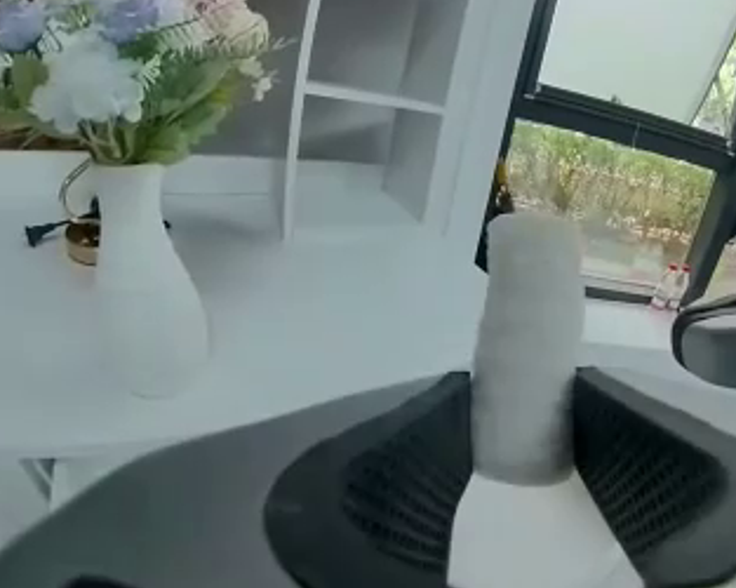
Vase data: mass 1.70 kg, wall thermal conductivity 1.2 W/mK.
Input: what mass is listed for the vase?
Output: 1.70 kg
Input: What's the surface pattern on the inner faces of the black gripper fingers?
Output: They have rows of small dark ridges or slots.
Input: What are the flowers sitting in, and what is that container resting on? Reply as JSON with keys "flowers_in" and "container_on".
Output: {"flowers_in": "white vase", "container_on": "white table"}
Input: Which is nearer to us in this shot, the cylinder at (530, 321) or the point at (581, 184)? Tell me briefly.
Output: the cylinder at (530, 321)
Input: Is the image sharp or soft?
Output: Soft, a bit blurry
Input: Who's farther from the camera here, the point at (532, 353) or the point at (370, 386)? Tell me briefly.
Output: Looks like the point at (370, 386).
